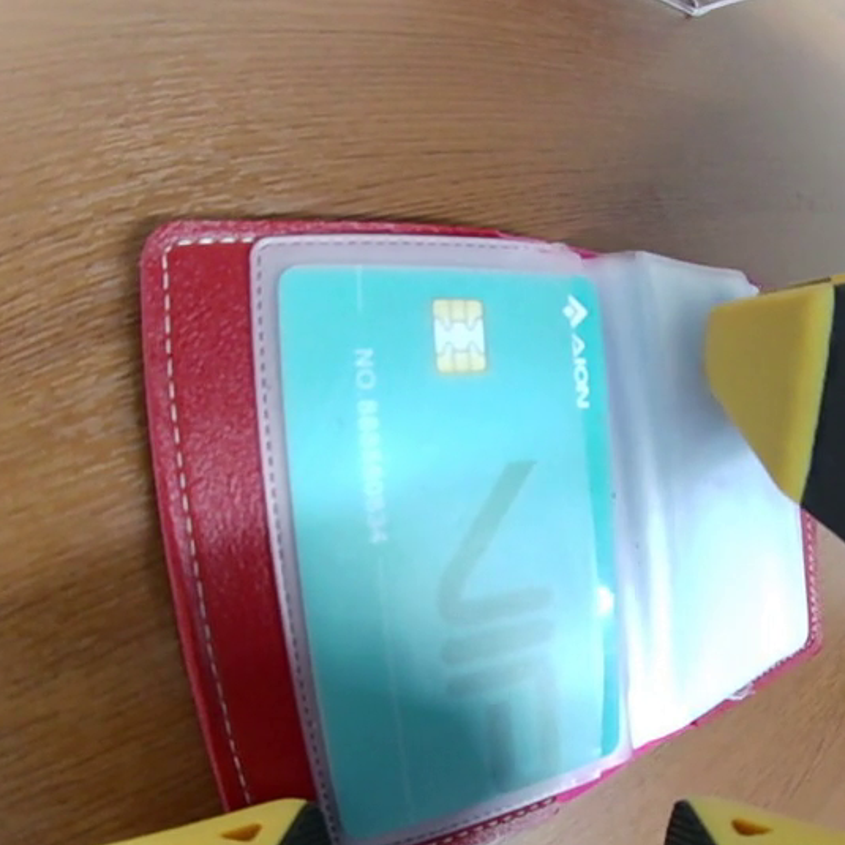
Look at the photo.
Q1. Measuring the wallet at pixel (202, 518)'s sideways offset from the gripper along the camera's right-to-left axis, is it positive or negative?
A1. Positive

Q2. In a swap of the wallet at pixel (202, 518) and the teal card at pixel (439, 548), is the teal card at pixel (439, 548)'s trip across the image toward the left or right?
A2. Left

